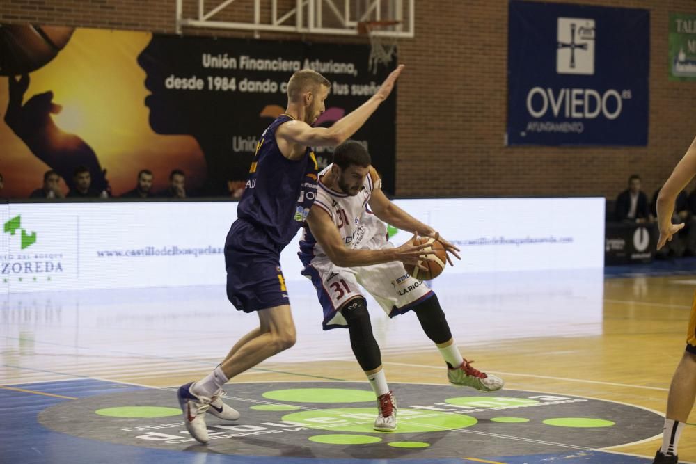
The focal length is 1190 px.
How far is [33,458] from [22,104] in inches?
483

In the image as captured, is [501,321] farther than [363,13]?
No

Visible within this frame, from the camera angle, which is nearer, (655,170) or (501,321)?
(501,321)

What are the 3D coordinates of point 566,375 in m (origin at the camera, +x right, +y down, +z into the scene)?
(1.57, 1.03, 8.55)

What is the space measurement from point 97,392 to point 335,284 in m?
1.91

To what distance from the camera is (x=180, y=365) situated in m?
8.98

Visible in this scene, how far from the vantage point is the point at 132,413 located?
693cm

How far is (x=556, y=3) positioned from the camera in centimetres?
2223

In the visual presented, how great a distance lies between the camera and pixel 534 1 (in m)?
22.0

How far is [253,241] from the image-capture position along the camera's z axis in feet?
20.7

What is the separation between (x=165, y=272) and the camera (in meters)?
15.0

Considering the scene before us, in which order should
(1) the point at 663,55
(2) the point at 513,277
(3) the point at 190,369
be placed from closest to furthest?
(3) the point at 190,369 → (2) the point at 513,277 → (1) the point at 663,55

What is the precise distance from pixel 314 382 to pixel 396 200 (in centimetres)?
874

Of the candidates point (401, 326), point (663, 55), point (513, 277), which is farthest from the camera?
point (663, 55)

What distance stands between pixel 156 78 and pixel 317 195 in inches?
478

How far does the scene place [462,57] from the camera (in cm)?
2139

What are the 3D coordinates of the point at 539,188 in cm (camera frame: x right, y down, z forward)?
(359, -81, 2234)

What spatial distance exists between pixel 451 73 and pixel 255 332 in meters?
15.5

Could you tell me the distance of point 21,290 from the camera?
1403 cm

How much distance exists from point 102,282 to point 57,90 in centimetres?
419

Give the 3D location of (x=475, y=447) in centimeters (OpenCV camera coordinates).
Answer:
(65, 109, 601)

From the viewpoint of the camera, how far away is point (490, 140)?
2181cm

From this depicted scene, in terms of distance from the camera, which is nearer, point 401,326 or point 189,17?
point 401,326
